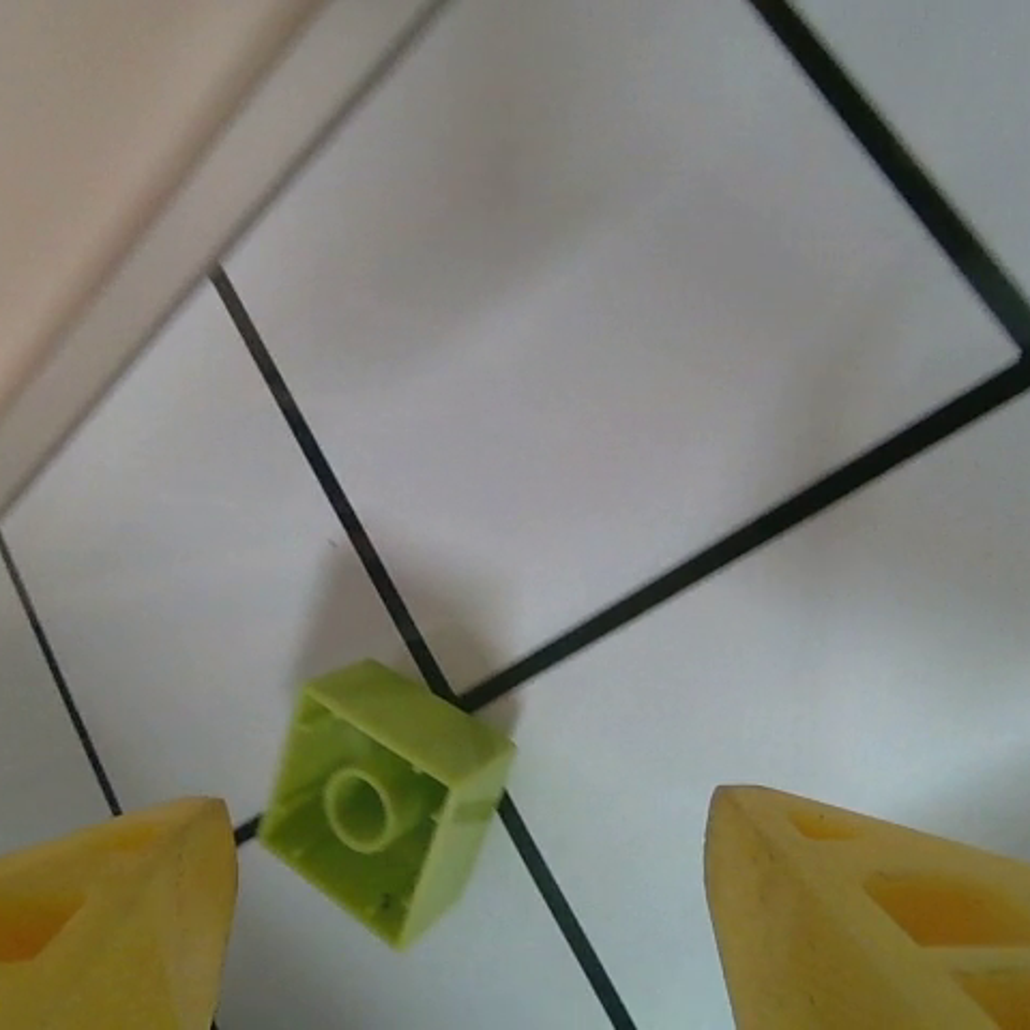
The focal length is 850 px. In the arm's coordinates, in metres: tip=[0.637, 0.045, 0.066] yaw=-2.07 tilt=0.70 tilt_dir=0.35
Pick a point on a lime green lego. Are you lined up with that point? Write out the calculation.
Lime green lego: pixel (387, 799)
Going straight down, the gripper lands at: (622, 736)
Error right in the picture: about -0.030 m
Error up in the picture: about -0.008 m
Picture right, in the arm's axes = (cos(yaw), sin(yaw)) = (cos(-2.07), sin(-2.07)) = (-0.479, -0.878)
Picture up, in the arm's axes = (-sin(yaw), cos(yaw)) = (0.878, -0.479)
Move = error right * picture right + error up * picture up = -0.030 * (-0.479, -0.878) + (-0.008) * (0.878, -0.479) = (0.007, 0.030) m
Goal = tip + move = (0.637, 0.045) + (0.007, 0.030) = (0.644, 0.075) m
Length of the move = sqrt(0.007^2 + 0.030^2) = 0.031 m
Lined up (within 0.02 m)? 0.031 >= 0.02, so no
